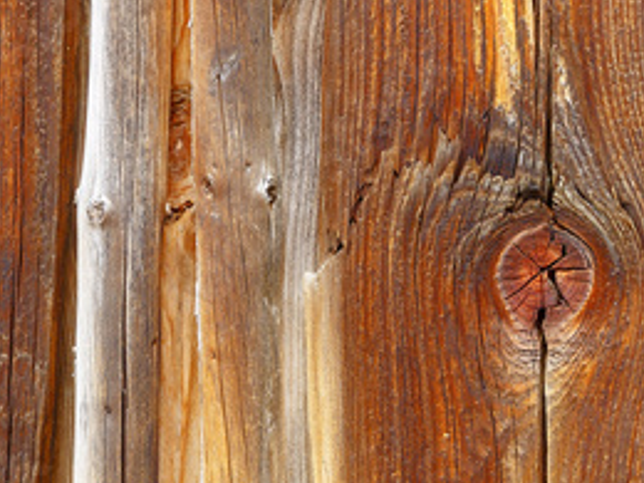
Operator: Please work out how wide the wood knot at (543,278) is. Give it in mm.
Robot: About 38 mm, judging by the image.
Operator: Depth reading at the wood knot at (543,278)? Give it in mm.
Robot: The wood knot at (543,278) sits about 369 mm away.
